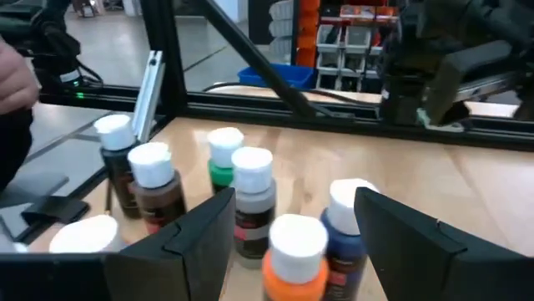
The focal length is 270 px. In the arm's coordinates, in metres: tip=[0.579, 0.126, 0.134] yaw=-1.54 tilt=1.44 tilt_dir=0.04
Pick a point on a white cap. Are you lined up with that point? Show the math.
White cap: at (297, 232)
Spot straight below the gripper: (292, 245)
Offset right in the image: about 0.002 m
Offset up in the image: about 0.007 m
Image right, in the arm's axes = (cos(yaw), sin(yaw)) = (cos(-1.54), sin(-1.54)) = (0.031, -1.000)
Image up, in the arm's axes = (-sin(yaw), cos(yaw)) = (1.000, 0.031)
Move = offset right * image right + offset up * image up = 0.002 * (0.031, -1.000) + 0.007 * (1.000, 0.031) = (0.007, -0.002) m
New position = tip + move = (0.579, 0.126) + (0.007, -0.002) = (0.586, 0.124) m
Length of the move = sqrt(0.007^2 + (-0.002)^2) = 0.007 m
Lined up (within 0.02 m)? 0.007 < 0.02, so yes
